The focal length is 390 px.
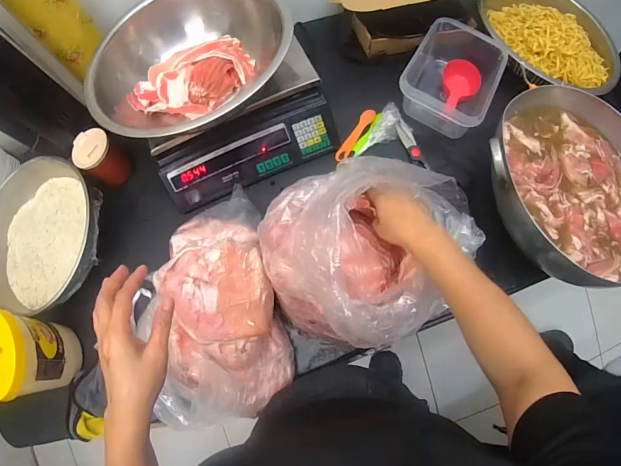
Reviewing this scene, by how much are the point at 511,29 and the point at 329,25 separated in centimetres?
44.3

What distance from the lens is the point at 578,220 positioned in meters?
0.59

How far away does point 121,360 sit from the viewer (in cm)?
29.6

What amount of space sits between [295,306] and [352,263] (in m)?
0.11

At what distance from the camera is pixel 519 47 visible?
736 millimetres

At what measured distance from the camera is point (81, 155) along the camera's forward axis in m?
0.67

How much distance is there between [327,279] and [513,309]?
0.21m

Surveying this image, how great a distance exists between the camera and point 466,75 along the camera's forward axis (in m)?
0.75

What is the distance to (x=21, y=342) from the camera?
48.5 cm

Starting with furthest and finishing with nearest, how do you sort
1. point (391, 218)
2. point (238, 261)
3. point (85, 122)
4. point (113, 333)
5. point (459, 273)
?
point (85, 122) → point (238, 261) → point (391, 218) → point (459, 273) → point (113, 333)

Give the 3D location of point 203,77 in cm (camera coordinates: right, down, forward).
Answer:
(-18.8, -28.3, 63.7)

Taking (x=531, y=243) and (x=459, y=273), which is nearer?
(x=459, y=273)

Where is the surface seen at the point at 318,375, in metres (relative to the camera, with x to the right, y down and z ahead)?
(0.012, 0.204, 0.528)

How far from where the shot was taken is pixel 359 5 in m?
0.64

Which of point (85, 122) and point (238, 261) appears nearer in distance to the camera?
point (238, 261)

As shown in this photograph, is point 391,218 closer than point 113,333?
No

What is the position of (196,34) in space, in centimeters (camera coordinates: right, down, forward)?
(-21.1, -38.7, 64.8)

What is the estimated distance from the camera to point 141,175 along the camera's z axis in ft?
2.55

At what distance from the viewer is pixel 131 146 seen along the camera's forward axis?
788 millimetres

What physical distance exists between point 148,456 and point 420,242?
0.39m

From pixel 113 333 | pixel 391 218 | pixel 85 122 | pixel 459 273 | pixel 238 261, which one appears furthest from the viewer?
pixel 85 122

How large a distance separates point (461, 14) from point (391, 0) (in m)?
0.24

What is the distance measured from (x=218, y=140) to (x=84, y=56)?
343 mm
